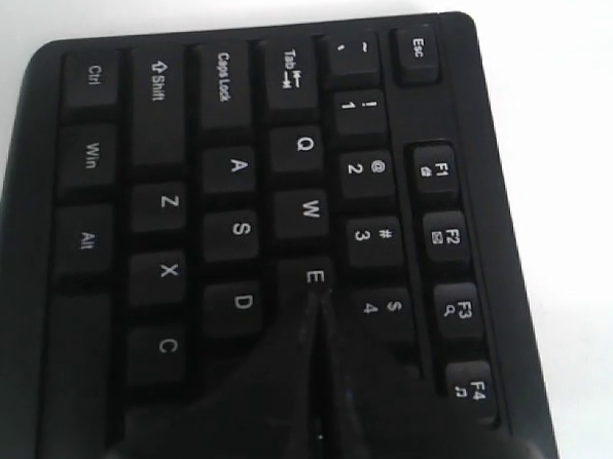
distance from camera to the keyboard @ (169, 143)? 14.2 centimeters
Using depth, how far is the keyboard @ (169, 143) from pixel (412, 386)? 9.7 centimeters
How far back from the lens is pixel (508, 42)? 17.0 centimeters
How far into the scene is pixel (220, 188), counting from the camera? 13.8 centimeters
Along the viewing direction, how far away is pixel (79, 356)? 12.9 centimeters
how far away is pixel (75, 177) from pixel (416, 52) 10.3 centimeters
